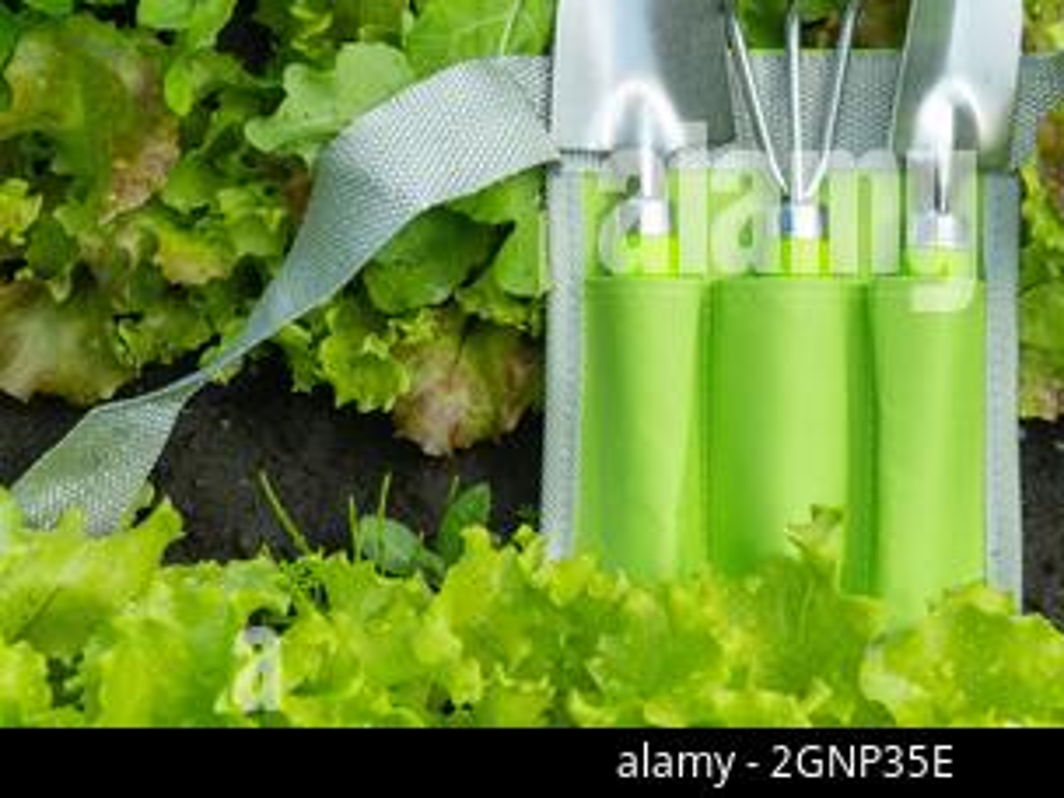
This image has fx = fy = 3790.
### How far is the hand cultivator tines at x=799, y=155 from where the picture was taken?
139 centimeters.

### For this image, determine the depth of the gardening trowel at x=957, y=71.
138 centimeters.

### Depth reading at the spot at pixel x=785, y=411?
135 centimeters.

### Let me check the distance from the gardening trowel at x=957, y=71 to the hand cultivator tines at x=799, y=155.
7 centimeters.

